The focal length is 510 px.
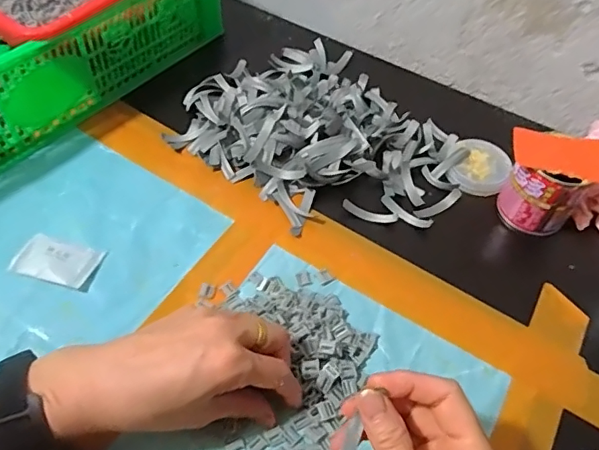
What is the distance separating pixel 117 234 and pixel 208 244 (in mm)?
78

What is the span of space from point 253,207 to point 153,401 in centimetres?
22.3

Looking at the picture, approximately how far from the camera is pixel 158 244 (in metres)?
0.443

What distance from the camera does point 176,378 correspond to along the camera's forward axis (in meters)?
0.296

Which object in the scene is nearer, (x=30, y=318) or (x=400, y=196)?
(x=30, y=318)

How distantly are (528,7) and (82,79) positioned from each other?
1.464ft

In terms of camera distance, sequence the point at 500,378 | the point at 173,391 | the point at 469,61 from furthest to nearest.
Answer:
the point at 469,61, the point at 500,378, the point at 173,391

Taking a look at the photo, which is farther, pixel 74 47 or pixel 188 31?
pixel 188 31

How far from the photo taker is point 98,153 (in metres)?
0.504

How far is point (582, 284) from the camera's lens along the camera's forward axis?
49.2 cm

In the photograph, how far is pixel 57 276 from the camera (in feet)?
1.356

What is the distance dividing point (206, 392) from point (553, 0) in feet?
1.564

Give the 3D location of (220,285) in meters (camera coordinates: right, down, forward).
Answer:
(-0.065, 0.050, 0.420)

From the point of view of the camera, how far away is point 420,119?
561 millimetres

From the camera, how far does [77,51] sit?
19.37 inches

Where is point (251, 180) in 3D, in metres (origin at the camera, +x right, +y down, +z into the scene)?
(-0.046, -0.042, 0.497)

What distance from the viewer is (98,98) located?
0.545 m

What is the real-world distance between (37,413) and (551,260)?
0.463m

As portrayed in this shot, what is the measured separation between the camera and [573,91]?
542mm

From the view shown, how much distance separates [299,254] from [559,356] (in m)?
0.227

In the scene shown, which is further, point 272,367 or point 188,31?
point 188,31

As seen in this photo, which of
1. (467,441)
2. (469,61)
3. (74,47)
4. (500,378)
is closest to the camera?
(467,441)

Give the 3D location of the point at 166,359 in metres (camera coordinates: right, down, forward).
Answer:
(-0.078, 0.079, 0.299)
